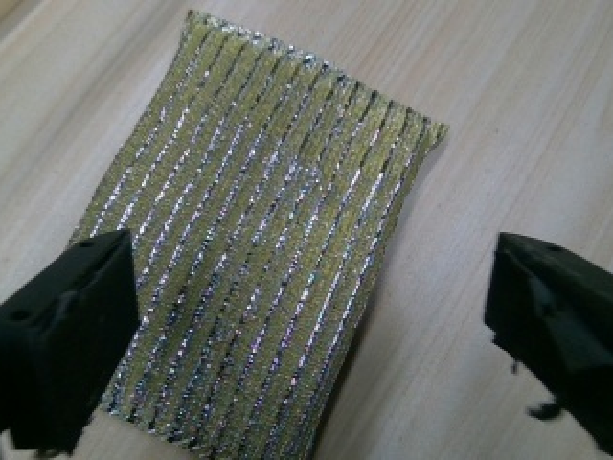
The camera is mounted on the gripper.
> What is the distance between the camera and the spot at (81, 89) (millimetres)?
138 mm
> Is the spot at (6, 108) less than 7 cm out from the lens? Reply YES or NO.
NO
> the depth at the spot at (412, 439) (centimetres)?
12.6 cm
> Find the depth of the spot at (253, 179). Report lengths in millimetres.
136 mm
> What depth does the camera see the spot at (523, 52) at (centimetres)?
15.6 cm
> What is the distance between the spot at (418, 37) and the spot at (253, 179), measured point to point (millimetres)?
80 mm
